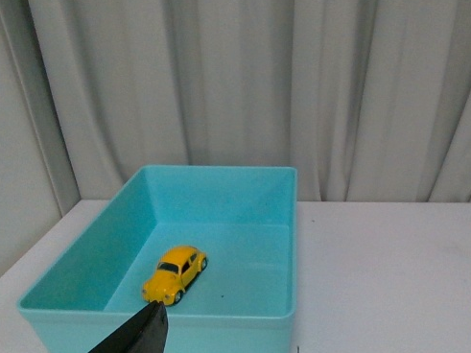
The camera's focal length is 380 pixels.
Would you say the yellow beetle toy at pixel (176, 272) is less than 20 centimeters from the gripper's fingertips? True or false?
false

